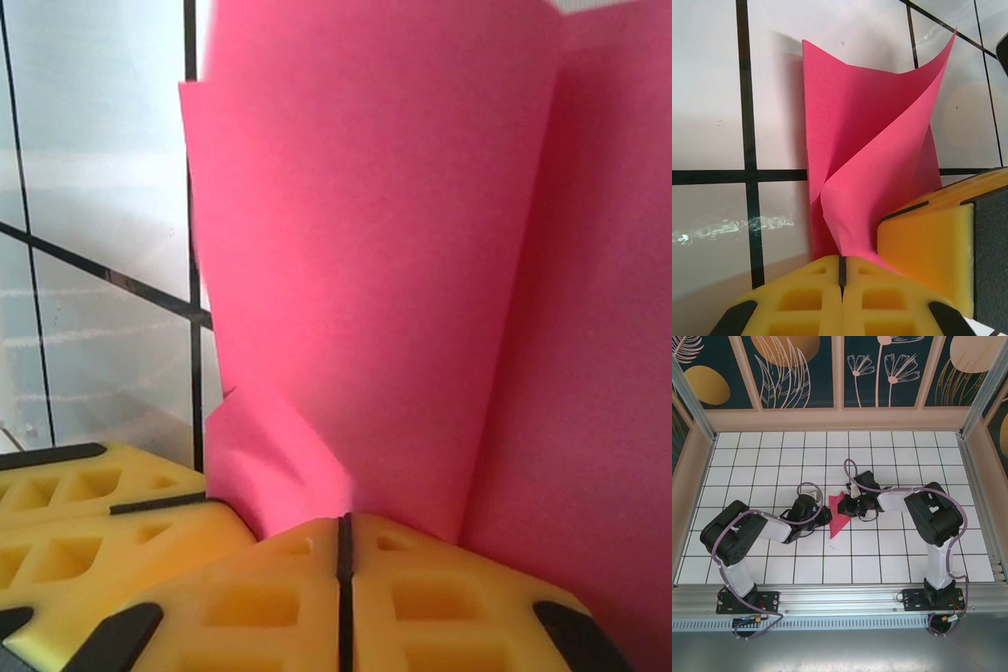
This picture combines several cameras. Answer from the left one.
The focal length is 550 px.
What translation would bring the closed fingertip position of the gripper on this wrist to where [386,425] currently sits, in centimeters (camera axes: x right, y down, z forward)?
(0.6, -2.2, -1.0)

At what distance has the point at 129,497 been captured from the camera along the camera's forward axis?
0.109m

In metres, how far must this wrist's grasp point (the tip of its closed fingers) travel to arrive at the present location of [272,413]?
0.026

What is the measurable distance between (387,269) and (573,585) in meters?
0.047

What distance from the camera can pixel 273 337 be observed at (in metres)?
0.096

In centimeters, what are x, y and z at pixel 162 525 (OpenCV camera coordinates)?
(-3.2, 3.5, 10.2)

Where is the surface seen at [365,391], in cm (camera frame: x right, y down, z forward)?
(0.5, 0.8, 8.3)

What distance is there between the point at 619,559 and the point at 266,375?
6.0 cm

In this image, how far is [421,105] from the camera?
6.8cm

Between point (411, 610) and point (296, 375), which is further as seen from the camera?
point (296, 375)

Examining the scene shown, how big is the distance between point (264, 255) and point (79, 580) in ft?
0.205

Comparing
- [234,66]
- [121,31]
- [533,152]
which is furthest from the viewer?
[121,31]

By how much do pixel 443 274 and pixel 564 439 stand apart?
0.025 metres

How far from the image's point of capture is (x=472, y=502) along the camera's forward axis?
7.7 cm

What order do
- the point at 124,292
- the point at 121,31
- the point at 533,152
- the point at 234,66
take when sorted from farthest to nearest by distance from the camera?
the point at 124,292 → the point at 121,31 → the point at 234,66 → the point at 533,152

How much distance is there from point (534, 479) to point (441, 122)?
4.5 centimetres

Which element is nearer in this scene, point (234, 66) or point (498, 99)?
point (498, 99)

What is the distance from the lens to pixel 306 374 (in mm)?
91

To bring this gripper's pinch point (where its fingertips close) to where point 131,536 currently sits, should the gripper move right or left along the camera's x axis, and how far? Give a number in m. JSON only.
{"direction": "left", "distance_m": 0.039}

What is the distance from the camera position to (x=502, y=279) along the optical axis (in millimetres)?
66

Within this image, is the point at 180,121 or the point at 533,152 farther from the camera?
the point at 180,121

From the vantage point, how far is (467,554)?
0.242 feet

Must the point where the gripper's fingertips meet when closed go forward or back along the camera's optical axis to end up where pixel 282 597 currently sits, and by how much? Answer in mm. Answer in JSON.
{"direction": "back", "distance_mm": 23}

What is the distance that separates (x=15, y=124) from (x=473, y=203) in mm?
164

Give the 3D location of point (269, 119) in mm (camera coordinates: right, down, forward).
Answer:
(-10, -34, 87)

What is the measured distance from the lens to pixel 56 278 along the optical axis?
17.1cm

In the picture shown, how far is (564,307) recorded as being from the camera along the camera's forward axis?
0.205ft
